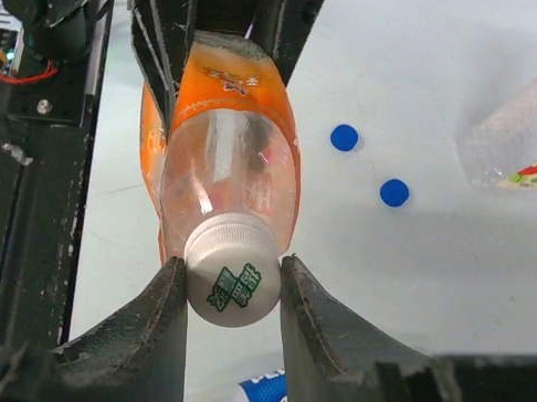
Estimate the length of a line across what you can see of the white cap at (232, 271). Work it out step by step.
True size ≈ 3.3 cm
Edge pixels: (229, 213), (236, 326)
Apparent size = √((236 − 229)² + (326 − 213)²) = 113 px
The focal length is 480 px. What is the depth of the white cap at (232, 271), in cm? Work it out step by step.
Depth = focal length × true size ÷ apparent size = 480 × 3.3 ÷ 113 = 14.0 cm
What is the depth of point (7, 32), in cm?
52.7
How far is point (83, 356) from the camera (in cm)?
7.5
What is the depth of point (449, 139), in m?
0.59
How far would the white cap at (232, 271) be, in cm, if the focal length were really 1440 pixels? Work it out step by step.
Depth = focal length × true size ÷ apparent size = 1440 × 3.3 ÷ 113 = 42.1 cm
